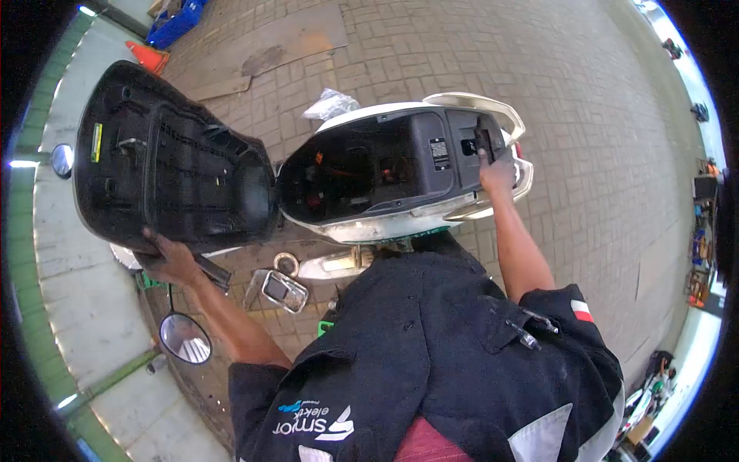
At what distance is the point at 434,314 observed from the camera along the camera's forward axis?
0.824 feet

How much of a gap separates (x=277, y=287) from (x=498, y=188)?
4.645 feet

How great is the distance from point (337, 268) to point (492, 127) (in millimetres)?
1089

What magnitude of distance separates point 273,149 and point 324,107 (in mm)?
439

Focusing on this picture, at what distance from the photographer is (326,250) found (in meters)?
1.38

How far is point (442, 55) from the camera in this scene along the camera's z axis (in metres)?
1.28

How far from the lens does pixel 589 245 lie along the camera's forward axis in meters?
1.31

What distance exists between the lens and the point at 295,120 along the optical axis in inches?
55.03

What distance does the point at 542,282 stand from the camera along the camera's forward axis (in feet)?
1.01

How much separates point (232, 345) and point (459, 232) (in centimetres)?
130.4

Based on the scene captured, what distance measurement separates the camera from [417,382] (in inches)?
6.57

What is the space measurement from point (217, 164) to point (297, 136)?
41.75 inches

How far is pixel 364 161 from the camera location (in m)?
0.77

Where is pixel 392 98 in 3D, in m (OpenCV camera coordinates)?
(0.136, -0.815, 1.320)

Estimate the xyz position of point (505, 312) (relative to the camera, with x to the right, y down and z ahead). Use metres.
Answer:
(0.149, 0.093, 0.220)

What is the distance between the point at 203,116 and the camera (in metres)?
0.39

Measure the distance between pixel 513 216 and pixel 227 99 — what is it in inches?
79.87

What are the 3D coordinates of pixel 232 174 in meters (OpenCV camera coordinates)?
(-0.366, -0.142, 0.536)
